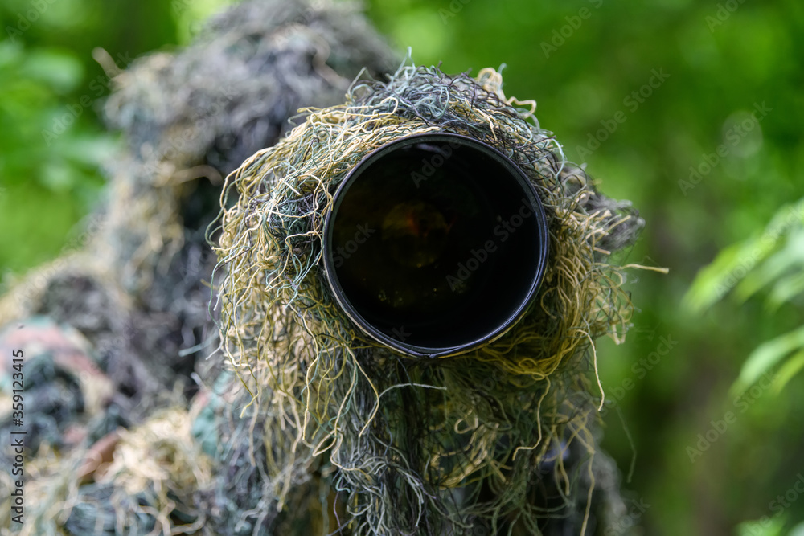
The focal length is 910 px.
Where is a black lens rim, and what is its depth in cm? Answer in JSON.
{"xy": [534, 280], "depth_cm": 53.1}
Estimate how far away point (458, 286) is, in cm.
58.0
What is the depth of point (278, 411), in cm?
59.5
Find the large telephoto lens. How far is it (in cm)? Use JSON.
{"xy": [436, 244], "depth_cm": 58.4}
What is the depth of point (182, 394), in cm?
79.1
